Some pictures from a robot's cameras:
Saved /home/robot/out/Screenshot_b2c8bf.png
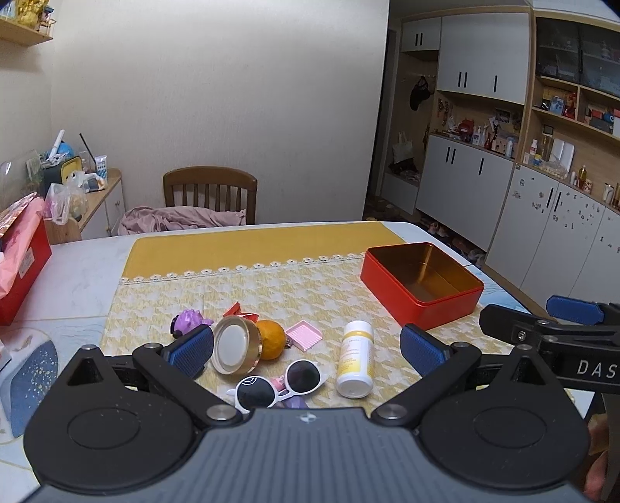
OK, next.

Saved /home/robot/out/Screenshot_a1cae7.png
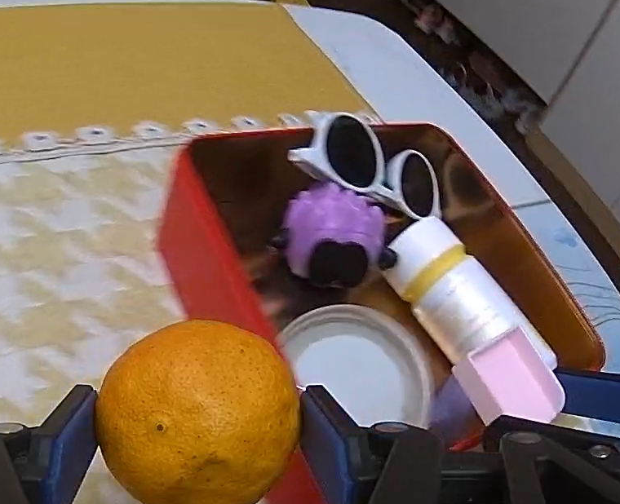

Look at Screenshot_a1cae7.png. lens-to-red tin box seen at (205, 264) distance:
0.27m.
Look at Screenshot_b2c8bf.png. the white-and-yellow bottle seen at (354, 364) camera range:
0.33m.
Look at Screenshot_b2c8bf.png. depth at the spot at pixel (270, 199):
1.44m.
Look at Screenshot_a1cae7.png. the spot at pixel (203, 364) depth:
0.13m.
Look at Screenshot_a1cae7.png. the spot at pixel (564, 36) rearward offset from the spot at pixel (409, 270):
1.62m.
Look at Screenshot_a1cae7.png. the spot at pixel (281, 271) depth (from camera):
0.33m.
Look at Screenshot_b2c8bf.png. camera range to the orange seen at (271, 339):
0.36m.
